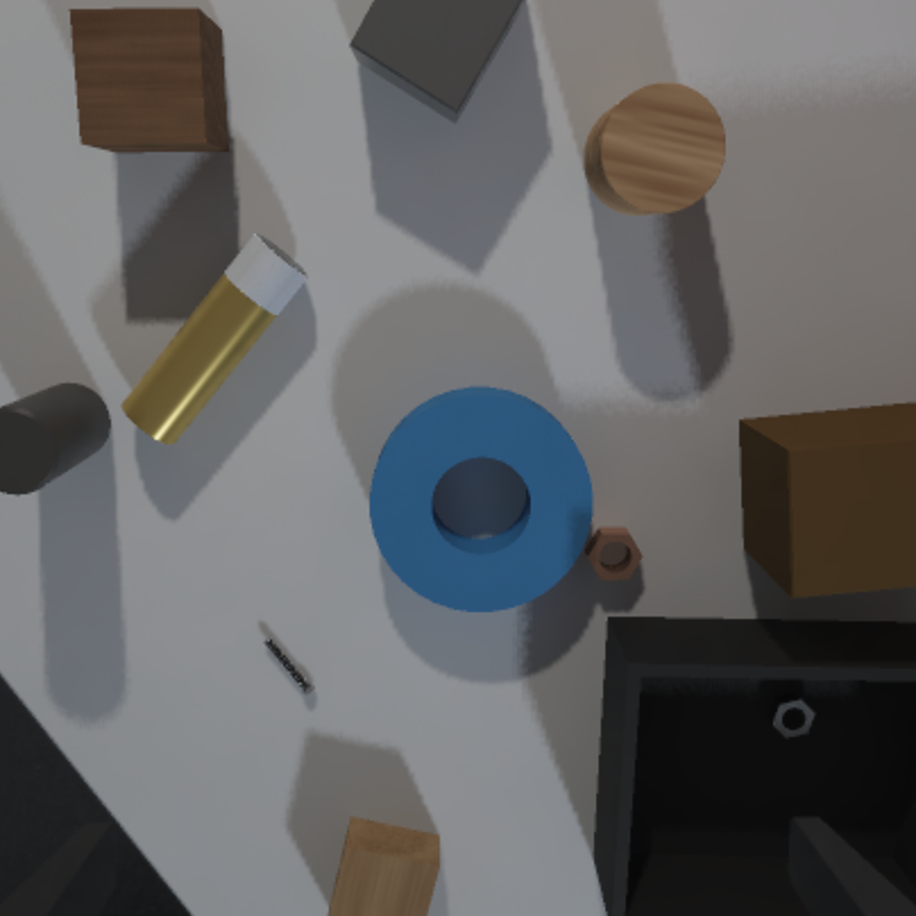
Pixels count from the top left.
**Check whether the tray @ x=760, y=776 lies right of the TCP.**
yep

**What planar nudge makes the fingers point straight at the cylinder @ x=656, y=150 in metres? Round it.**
You'd go 0.06 meters right and 0.11 meters up.

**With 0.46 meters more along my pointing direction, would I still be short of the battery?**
nope

